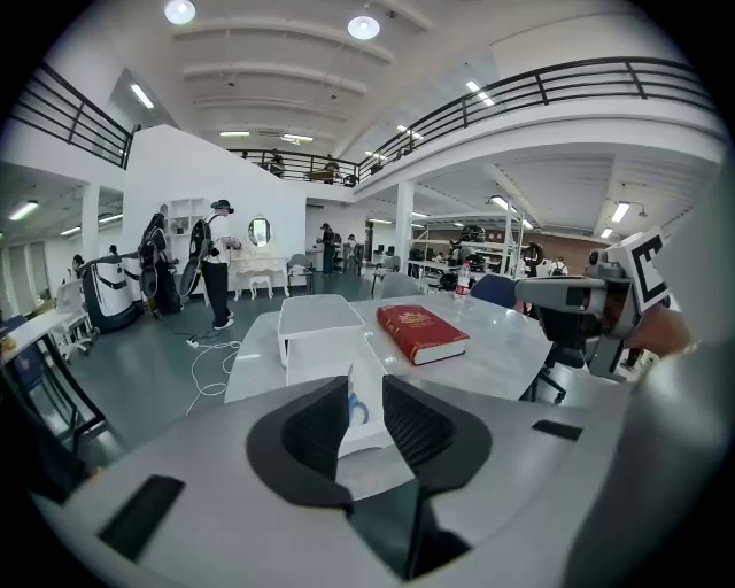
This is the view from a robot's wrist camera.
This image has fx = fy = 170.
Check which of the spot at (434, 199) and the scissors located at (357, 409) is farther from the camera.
The spot at (434, 199) is deeper.
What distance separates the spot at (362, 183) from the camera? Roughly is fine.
About 4.2 m from the camera.
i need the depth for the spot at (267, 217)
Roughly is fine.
It's about 2.8 m away.
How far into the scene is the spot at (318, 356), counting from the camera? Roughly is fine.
0.4 m.
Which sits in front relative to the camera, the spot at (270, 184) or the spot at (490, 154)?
That's the spot at (490, 154).
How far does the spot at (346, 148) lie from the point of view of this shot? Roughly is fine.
Maybe 5.3 m.
